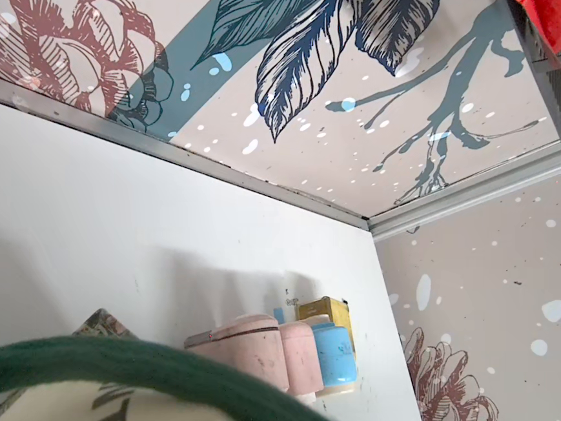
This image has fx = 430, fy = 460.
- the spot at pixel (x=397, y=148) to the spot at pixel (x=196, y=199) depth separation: 21.6 centimetres
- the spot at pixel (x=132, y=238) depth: 39.4 centimetres
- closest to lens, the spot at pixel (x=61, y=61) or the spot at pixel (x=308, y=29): The spot at pixel (x=61, y=61)
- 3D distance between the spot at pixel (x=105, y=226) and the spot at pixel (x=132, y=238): 3.0 centimetres
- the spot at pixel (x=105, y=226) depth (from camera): 37.4 centimetres
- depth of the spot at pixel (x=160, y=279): 40.5 centimetres
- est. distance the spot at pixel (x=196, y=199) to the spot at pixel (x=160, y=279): 11.7 centimetres
